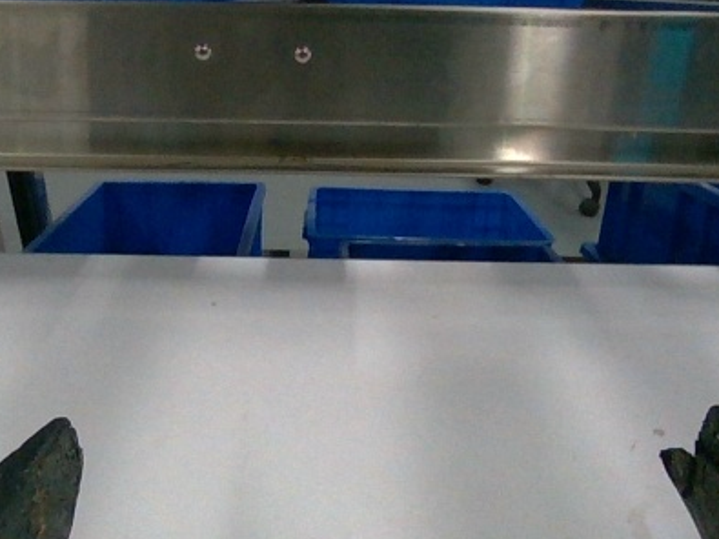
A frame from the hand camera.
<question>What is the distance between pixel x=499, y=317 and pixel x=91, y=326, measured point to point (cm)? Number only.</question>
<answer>25.8</answer>
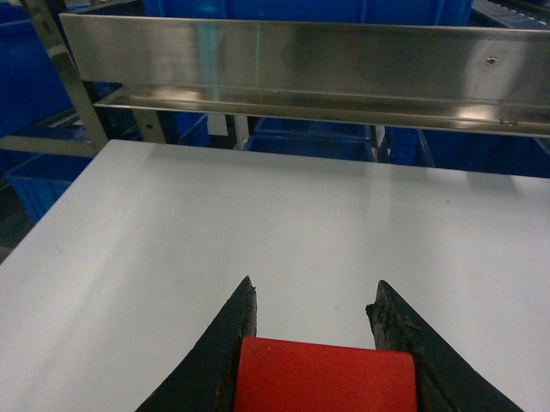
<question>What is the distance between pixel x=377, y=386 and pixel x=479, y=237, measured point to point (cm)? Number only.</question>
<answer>37.1</answer>
